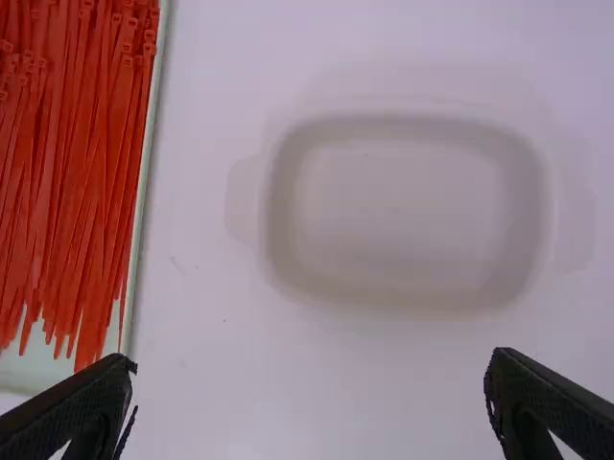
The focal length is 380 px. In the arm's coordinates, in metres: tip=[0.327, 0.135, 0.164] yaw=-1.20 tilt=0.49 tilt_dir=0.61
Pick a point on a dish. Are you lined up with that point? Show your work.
Dish: pixel (409, 212)
Going straight down, the gripper lands at: (343, 285)
Offset right in the picture ≈ 0.051 m
Offset up in the picture ≈ 0.055 m
Picture right, in the arm's axes = (cos(yaw), sin(yaw)) = (cos(-1.20), sin(-1.20)) = (0.362, -0.932)
Picture up, in the arm's axes = (-sin(yaw), cos(yaw)) = (0.932, 0.362)
Move = offset right × picture right + offset up × picture up = 0.051 × (0.362, -0.932) + 0.055 × (0.932, 0.362) = (0.070, -0.028) m
Goal = tip + move = (0.327, 0.135) + (0.070, -0.028) = (0.397, 0.107) m
Distance to move = √(0.070² + (-0.028)²) = 0.075 m
Lined up (within 0.02 m)? 0.075 ≥ 0.02, so no
